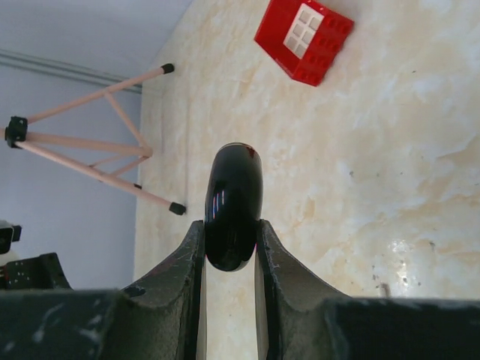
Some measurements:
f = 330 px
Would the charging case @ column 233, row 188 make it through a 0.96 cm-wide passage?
Nope
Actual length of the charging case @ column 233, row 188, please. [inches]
2.1 in
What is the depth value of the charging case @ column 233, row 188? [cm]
12.8 cm
